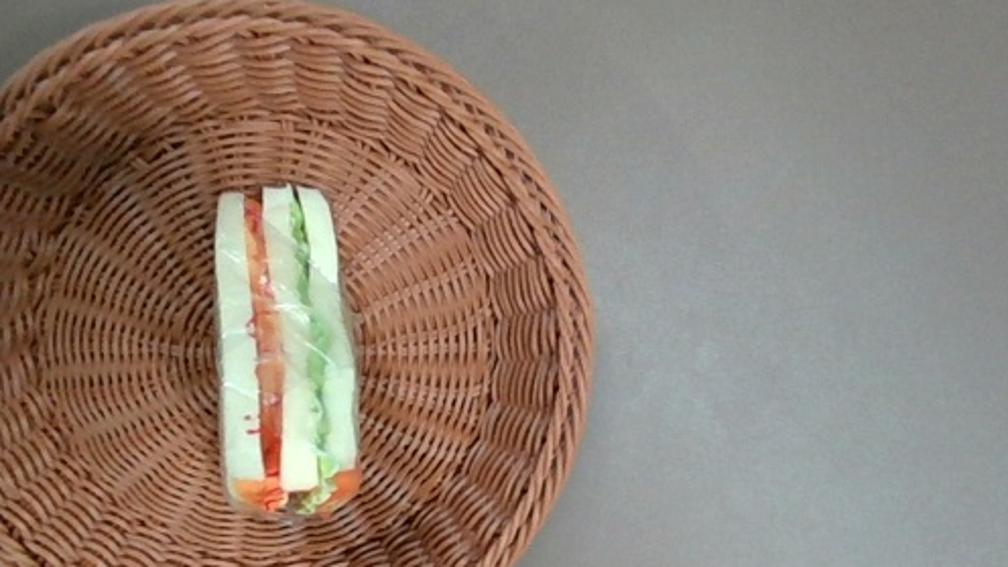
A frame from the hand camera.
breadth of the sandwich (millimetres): 50
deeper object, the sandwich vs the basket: basket
